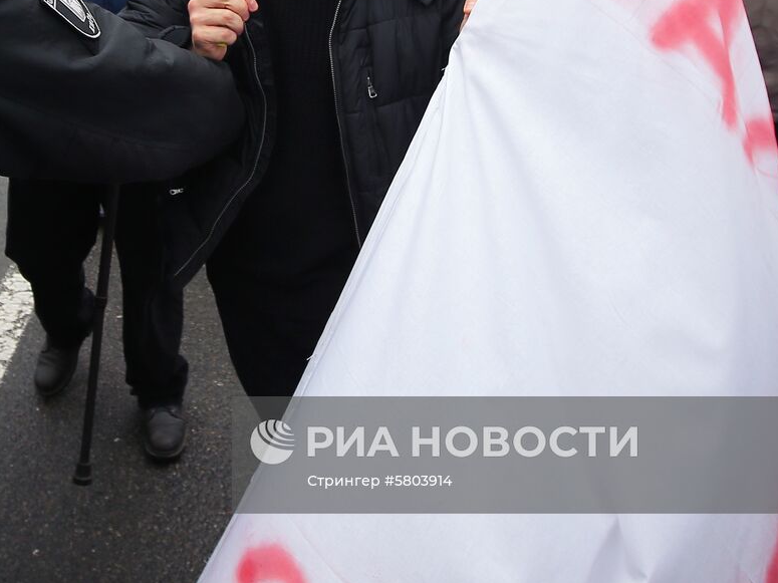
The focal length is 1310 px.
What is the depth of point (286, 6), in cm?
256.1
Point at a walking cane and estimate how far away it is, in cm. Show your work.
Location: (96, 332)
Opposite edges: (82, 484), (114, 184)
Size in pixels = √((114 - 82)² + (484 - 184)²) = 302 px
True size ≈ 66.3 cm
Depth = focal length · true size / size in pixels = 1310 · 66.3 / 302 = 287.6 cm
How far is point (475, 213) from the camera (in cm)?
196.3
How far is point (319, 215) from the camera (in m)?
2.610
